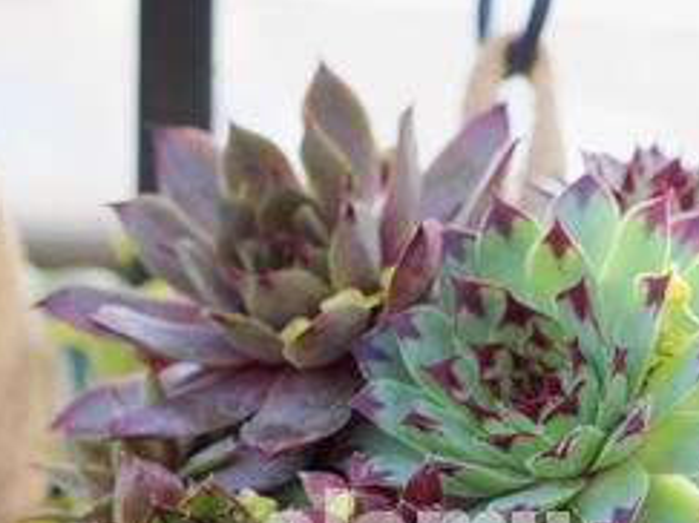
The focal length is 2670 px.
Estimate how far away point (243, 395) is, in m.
0.64
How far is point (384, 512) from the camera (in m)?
0.59
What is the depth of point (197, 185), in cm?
65.5
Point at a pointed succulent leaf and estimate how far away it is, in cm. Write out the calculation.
Location: (401, 193)
Edge pixels: (389, 265), (409, 110)
Size in the image = sqrt((409 - 389)^2 + (265 - 110)^2) = 156 px
Physical size: about 3.7 cm
Distance from the camera = focal length * physical size / size in the image = 2670 * 3.7 / 156 = 63.3 cm
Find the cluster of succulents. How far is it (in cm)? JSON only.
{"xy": [407, 426], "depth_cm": 60.0}
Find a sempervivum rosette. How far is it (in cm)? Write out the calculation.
Location: (271, 280)
Edge pixels: (122, 435), (490, 113)
Size in the image = sqrt((490 - 122)^2 + (435 - 113)^2) = 489 px
Physical size: about 11.7 cm
Distance from the camera = focal length * physical size / size in the image = 2670 * 11.7 / 489 = 63.9 cm
